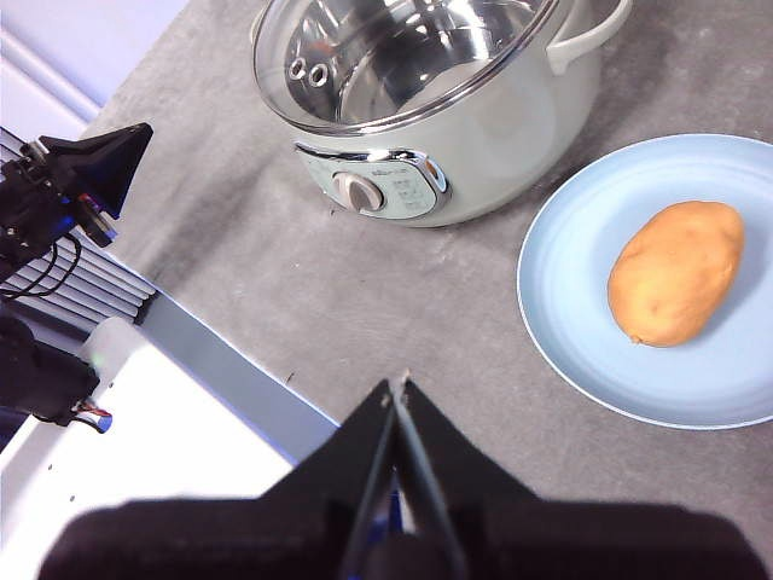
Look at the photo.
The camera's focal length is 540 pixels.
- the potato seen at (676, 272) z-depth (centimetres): 30.6
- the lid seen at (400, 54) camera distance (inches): 19.8
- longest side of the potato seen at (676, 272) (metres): 0.095
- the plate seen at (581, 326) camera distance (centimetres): 36.9
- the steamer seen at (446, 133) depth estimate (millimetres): 344
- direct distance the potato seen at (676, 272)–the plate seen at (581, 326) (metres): 0.079
